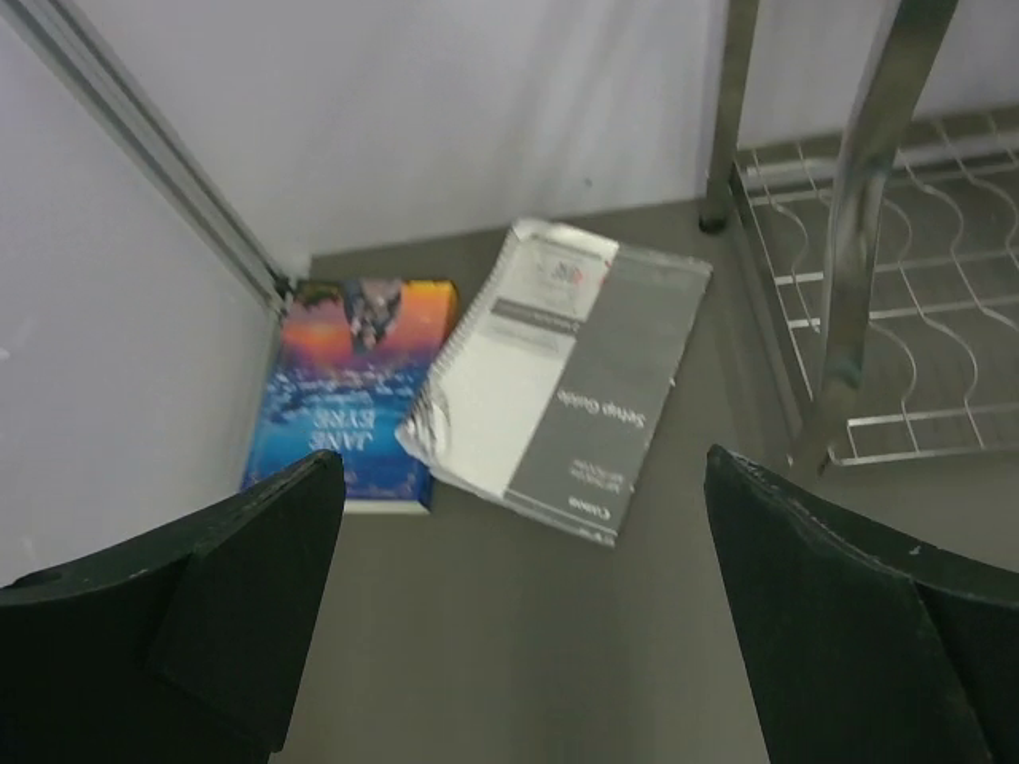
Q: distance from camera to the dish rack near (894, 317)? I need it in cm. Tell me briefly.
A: Approximately 44.8 centimetres.
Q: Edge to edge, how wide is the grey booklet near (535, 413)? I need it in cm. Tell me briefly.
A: Around 18.3 centimetres across.
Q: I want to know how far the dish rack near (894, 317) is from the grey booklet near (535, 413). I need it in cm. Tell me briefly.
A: Just about 27.3 centimetres.
